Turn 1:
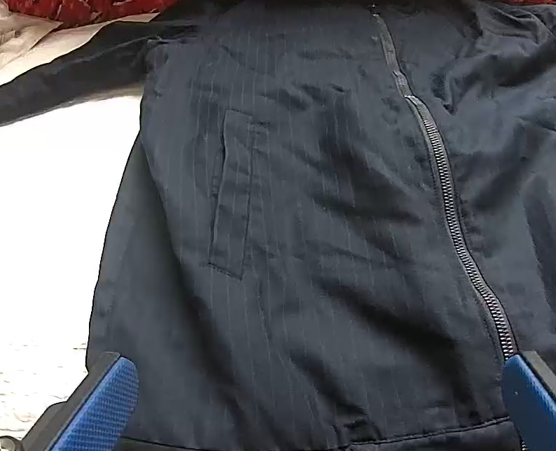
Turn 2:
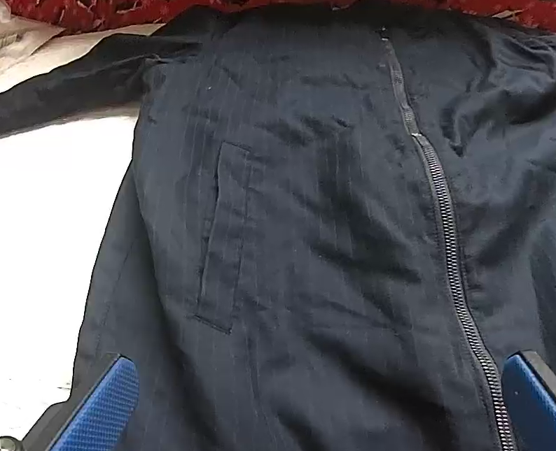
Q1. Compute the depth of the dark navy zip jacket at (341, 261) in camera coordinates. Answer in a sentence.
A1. The distance between the camera and the dark navy zip jacket at (341, 261) comes out to 10 inches.

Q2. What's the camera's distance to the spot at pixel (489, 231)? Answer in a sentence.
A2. The distance between the camera and the spot at pixel (489, 231) comes out to 10 inches.

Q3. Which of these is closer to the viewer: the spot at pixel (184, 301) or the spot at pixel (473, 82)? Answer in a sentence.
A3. Of the spot at pixel (184, 301) and the spot at pixel (473, 82), the shallower in depth is the spot at pixel (184, 301).

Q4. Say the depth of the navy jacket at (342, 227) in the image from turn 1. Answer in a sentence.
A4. The estimated depth of the navy jacket at (342, 227) in the image from turn 1 from the camera is 10 inches.

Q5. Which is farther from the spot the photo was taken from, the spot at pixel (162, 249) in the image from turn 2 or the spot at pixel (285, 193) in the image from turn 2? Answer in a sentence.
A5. Given the spot at pixel (162, 249) in the image from turn 2 and the spot at pixel (285, 193) in the image from turn 2, the farther one from the lens is the spot at pixel (285, 193) in the image from turn 2.

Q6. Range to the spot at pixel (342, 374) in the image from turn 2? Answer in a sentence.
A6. The estimated depth of the spot at pixel (342, 374) in the image from turn 2 from the camera is 8 inches.

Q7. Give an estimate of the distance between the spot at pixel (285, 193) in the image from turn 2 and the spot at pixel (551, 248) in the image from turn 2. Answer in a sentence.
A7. The real-world distance between the spot at pixel (285, 193) in the image from turn 2 and the spot at pixel (551, 248) in the image from turn 2 is approximately 7 inches.

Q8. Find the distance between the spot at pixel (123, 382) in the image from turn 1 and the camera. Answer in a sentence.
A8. The spot at pixel (123, 382) in the image from turn 1 is at a depth of 4 inches.

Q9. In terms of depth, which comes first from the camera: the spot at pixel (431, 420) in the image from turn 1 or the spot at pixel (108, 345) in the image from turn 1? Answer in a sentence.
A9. Of the spot at pixel (431, 420) in the image from turn 1 and the spot at pixel (108, 345) in the image from turn 1, nearest the camera position is the spot at pixel (431, 420) in the image from turn 1.

